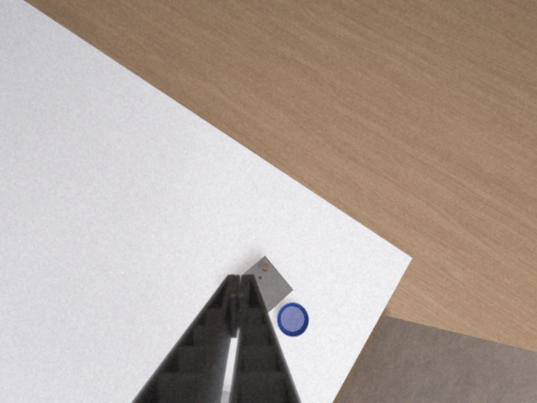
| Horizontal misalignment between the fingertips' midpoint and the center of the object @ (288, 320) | 78 mm |
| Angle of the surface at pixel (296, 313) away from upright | 88 degrees |
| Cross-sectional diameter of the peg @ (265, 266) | 10 mm |
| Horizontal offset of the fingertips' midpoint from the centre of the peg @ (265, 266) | 34 mm |
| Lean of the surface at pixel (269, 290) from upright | 90 degrees |
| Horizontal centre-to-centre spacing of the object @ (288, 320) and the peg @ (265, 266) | 94 mm |
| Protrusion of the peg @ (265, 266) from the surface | 41 mm |
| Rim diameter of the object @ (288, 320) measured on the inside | 52 mm |
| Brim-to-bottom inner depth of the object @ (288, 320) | 9 mm |
